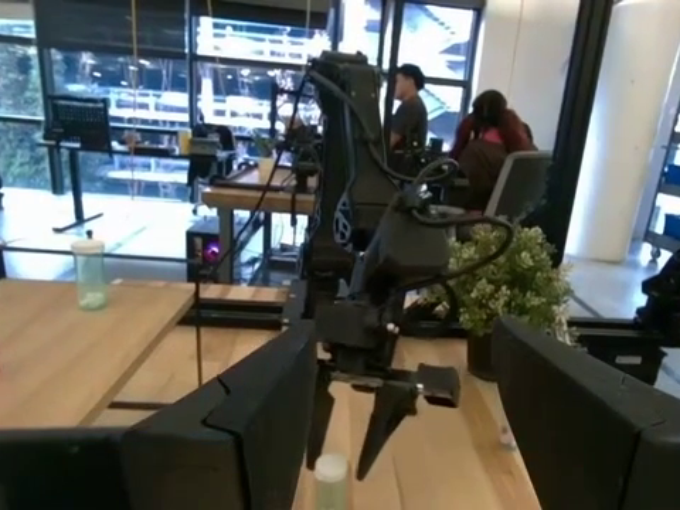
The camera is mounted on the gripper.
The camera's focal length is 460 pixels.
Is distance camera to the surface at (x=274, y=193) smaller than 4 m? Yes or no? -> Yes
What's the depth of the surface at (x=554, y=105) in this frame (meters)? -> I'd say 4.271 m.
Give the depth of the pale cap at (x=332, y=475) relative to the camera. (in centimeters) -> The depth is 36.9 cm.
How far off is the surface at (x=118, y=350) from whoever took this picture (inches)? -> The surface at (x=118, y=350) sits about 14.4 in away.
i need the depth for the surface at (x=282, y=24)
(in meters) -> Approximately 3.900 m.
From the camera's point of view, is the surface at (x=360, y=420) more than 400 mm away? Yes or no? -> Yes
